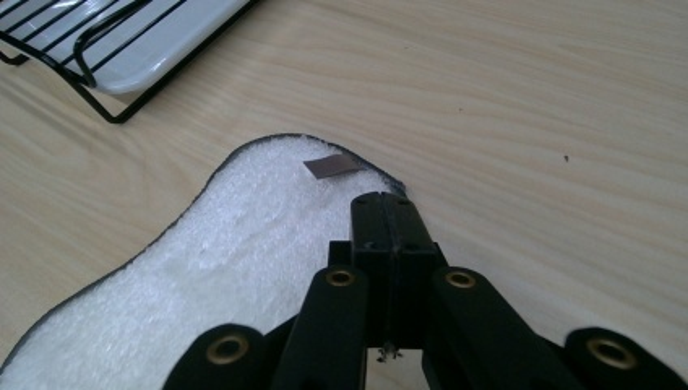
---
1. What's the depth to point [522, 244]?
Approximately 5.7 inches
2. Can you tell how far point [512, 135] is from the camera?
Approximately 6.8 inches
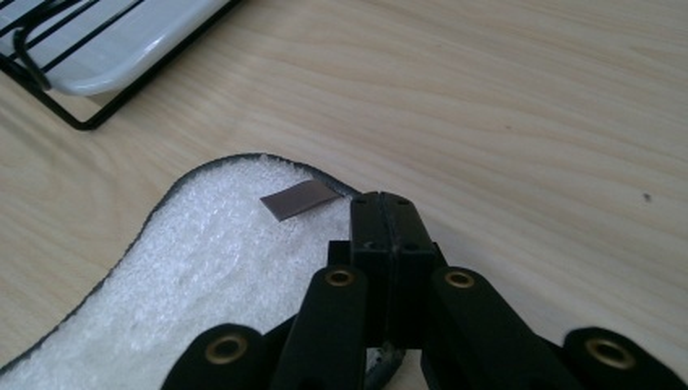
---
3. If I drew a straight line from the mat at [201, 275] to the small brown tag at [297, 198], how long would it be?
Approximately 1.7 inches
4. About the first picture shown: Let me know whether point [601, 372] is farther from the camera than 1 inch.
Yes
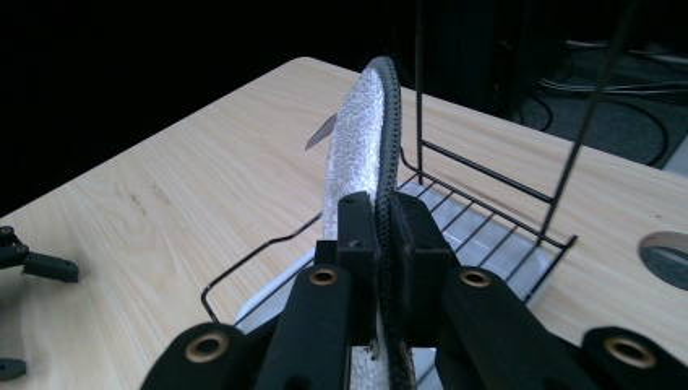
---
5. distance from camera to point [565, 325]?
Approximately 8.7 inches
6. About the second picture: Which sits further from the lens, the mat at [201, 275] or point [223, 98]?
Point [223, 98]
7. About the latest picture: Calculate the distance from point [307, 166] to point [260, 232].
Approximately 3.7 inches
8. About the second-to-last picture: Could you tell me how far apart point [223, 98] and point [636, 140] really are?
Approximately 7.0 inches
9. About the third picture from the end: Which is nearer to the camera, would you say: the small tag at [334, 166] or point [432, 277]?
Point [432, 277]
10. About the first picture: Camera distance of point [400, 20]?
Approximately 8.7 inches
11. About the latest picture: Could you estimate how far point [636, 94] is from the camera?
Approximately 51.9 inches
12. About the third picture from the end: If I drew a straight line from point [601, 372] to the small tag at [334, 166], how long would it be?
Approximately 5.0 inches
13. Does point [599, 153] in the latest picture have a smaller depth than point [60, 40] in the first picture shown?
No
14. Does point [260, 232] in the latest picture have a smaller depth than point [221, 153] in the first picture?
No
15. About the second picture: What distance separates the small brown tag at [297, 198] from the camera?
Approximately 4.8 inches
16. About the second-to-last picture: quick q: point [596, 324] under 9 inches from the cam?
Yes
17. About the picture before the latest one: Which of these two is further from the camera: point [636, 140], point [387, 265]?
Point [636, 140]
